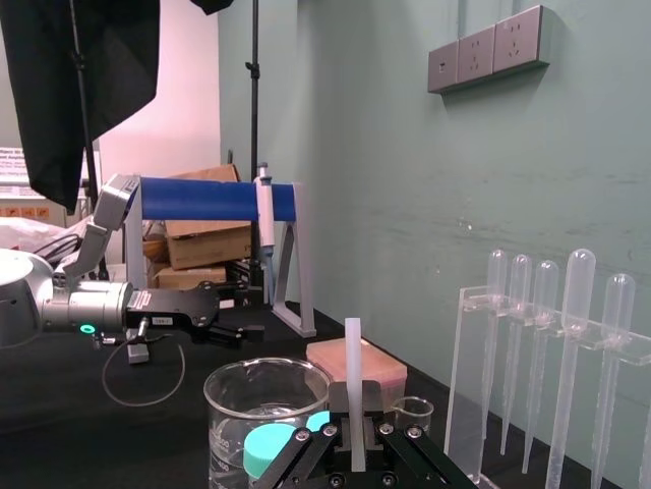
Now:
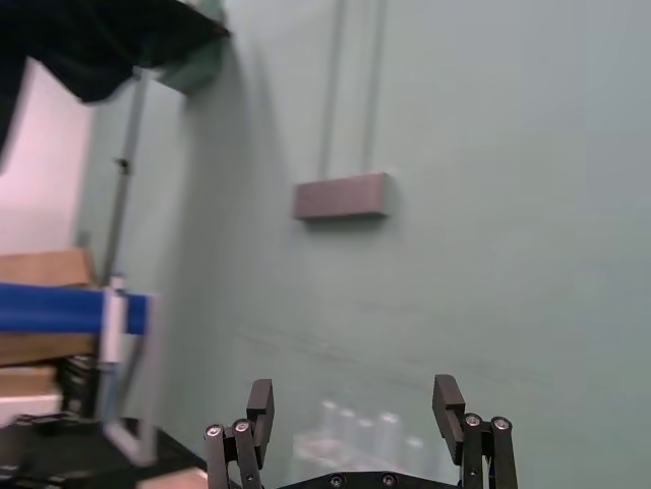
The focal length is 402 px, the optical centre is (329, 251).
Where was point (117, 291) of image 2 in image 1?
[265, 180]
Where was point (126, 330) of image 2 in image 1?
[277, 218]
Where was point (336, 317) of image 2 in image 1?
[484, 195]
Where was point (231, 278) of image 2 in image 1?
[367, 170]
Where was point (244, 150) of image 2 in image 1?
[367, 28]
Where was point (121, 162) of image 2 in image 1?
[250, 66]
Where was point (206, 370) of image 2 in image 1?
[352, 261]
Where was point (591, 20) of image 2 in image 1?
out of view
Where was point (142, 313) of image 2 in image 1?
[288, 200]
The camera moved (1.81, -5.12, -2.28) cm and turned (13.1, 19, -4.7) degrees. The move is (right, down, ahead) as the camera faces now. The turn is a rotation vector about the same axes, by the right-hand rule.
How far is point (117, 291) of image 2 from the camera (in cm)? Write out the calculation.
Match in image 1: (265, 180)
Lens distortion: small
With the camera's turn undone = (265, 180) rotated by (-13.1, -19, 4.7) degrees = (120, 259)
Parallax in y = 259 - 291 = -32 px
Pixels from centre = 259 - 251 = 8 px
Depth = (focal length * move down - pixels from centre * move ahead) / parallax = (402 * (-5.12) - 8 * (-2.28)) / (-32) = (-2058.24 - (-18.24)) / (-32) = -2040 / (-32) = 63.8 cm
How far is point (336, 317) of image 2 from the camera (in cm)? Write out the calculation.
Match in image 1: (484, 195)
Lens distortion: small
With the camera's turn undone = (484, 195) rotated by (-13.1, -19, 4.7) degrees = (343, 295)
Parallax in y = 295 - 317 = -22 px
Pixels from centre = 295 - 251 = 44 px
Depth = (focal length * move down - pixels from centre * move ahead) / parallax = (402 * (-5.12) - 44 * (-2.28)) / (-22) = (-2058.24 - (-100.32)) / (-22) = -1957.92 / (-22) = 89.0 cm
